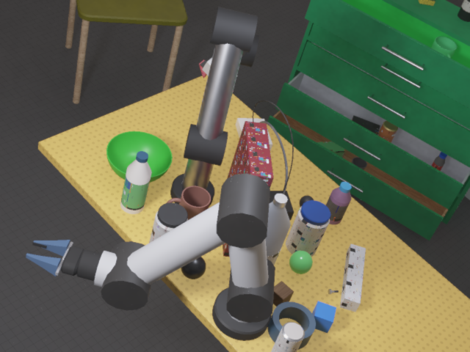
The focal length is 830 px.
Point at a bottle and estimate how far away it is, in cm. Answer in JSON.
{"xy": [338, 202], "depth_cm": 224.9}
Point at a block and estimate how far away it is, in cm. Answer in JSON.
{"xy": [324, 316], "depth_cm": 201.5}
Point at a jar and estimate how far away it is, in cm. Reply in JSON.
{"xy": [308, 227], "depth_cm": 210.6}
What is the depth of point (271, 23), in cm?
430.4
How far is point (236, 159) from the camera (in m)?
2.12
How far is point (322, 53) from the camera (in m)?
3.39
